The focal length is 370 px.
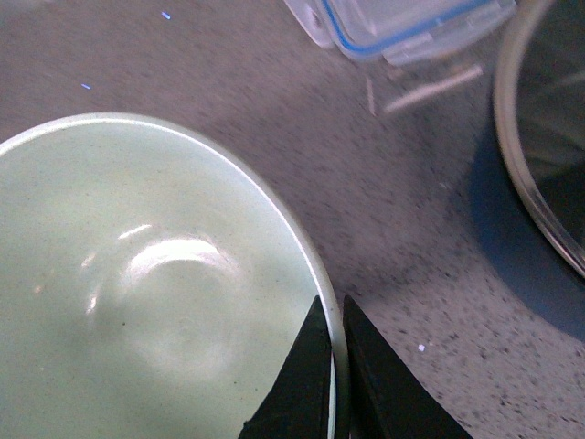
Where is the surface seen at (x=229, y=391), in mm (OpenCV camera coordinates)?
(-24, 63, 136)

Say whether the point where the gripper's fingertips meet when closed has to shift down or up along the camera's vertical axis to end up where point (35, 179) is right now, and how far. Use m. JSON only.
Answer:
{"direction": "up", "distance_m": 0.037}

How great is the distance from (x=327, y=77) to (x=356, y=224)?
97 mm

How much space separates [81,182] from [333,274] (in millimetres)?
127

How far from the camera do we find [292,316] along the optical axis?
12.3cm

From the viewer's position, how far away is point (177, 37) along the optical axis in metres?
0.275

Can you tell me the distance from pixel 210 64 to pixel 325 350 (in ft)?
0.786

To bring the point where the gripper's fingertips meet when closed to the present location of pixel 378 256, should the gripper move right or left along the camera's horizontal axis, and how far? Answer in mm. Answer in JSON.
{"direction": "right", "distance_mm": 38}

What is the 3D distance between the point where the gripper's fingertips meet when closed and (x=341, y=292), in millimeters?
97

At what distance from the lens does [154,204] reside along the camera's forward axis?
138 millimetres

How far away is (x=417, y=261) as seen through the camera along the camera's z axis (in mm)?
188

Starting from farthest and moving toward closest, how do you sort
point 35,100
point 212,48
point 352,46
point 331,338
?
point 35,100
point 212,48
point 352,46
point 331,338

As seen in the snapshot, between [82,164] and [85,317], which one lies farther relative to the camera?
[85,317]

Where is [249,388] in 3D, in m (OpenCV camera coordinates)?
(-0.016, 0.060, 0.133)

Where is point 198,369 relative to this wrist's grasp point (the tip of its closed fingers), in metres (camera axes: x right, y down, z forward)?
(-0.045, 0.035, 0.042)

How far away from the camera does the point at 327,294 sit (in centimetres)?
8.6

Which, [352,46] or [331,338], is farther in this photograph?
[352,46]

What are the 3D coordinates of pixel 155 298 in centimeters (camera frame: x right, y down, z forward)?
(-5.6, 3.0, 14.8)

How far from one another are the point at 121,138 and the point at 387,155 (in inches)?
5.74

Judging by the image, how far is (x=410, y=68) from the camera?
212 mm

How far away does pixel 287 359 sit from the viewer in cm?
7.4

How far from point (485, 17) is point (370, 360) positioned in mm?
211

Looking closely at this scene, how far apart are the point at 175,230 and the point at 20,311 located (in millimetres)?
64

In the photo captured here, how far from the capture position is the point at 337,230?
8.02 inches

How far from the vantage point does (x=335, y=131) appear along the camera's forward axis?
0.717 feet

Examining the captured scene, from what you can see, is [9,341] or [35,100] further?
[35,100]

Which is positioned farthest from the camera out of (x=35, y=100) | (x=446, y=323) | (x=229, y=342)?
(x=35, y=100)
